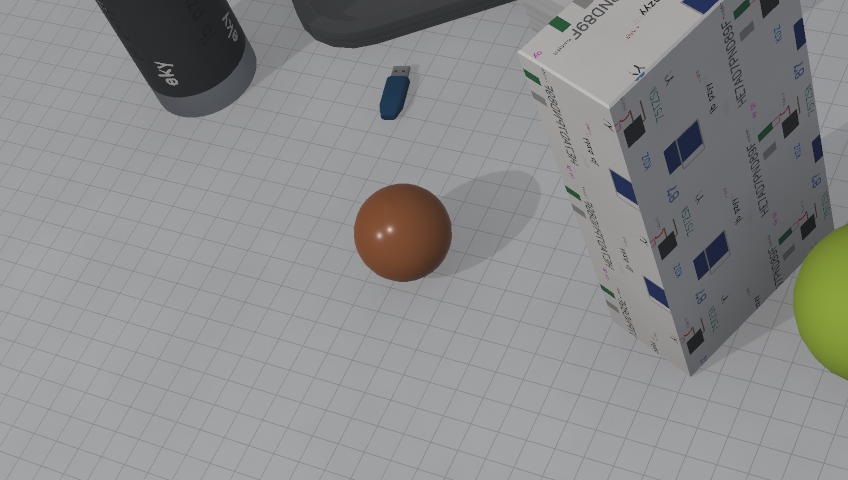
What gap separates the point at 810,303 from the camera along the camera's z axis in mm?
588

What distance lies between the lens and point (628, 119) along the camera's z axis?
0.52 m

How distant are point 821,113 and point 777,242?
0.282 feet

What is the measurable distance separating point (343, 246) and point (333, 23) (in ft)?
0.39

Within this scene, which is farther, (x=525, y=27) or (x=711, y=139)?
(x=525, y=27)

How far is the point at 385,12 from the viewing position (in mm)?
775

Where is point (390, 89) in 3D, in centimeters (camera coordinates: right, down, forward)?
(-1.5, -6.7, 75.5)

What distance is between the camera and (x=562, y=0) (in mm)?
719

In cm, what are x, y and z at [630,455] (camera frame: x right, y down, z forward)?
(7.6, 7.9, 62.5)

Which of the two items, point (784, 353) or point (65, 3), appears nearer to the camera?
point (784, 353)

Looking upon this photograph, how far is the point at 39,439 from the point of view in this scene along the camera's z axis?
705mm

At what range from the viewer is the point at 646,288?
0.60 metres

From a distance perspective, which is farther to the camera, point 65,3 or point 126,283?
point 65,3

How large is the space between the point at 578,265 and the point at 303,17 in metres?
0.20

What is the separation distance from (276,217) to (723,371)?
0.697 feet

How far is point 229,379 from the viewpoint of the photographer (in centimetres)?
69.5

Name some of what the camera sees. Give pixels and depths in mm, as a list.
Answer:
- box [684, 157]: 553 mm

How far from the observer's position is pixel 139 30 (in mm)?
738
